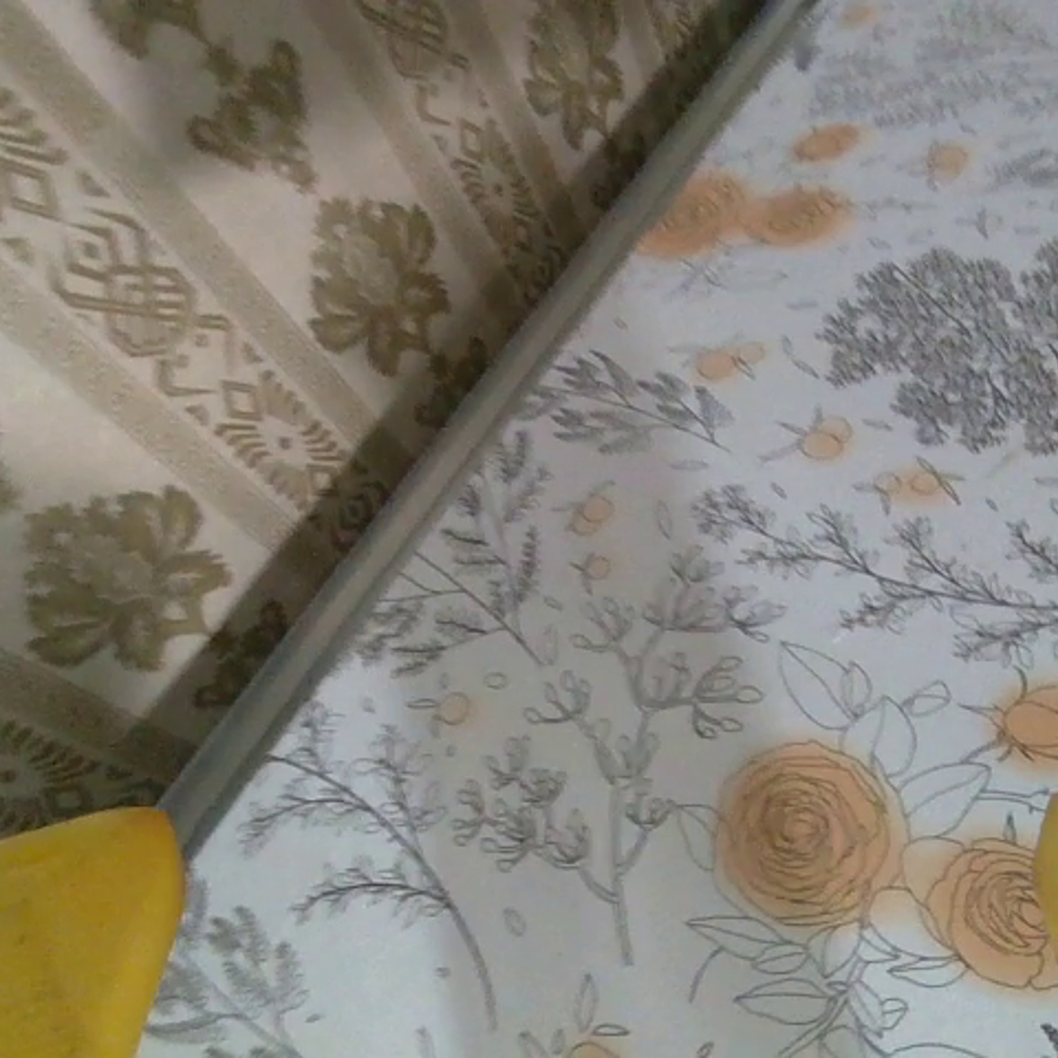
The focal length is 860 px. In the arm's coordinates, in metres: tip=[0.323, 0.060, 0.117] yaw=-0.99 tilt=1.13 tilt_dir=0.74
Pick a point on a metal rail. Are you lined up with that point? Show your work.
Metal rail: pixel (472, 419)
Spot straight below the gripper: (763, 991)
Gap right in the image ≈ -0.083 m
Gap up in the image ≈ 0.191 m
Image right, in the arm's axes = (cos(yaw), sin(yaw)) = (cos(-0.99), sin(-0.99)) = (0.549, -0.836)
Image up, in the arm's axes = (-sin(yaw), cos(yaw)) = (0.836, 0.549)
Move = gap right × image right + gap up × image up = -0.083 × (0.549, -0.836) + 0.191 × (0.836, 0.549) = (0.114, 0.174) m
Target = tip + move = (0.323, 0.060) + (0.114, 0.174) = (0.437, 0.234) m
Distance to move = √(0.114² + 0.174²) = 0.208 m
Lined up (within 0.02 m)? 0.208 ≥ 0.02, so no
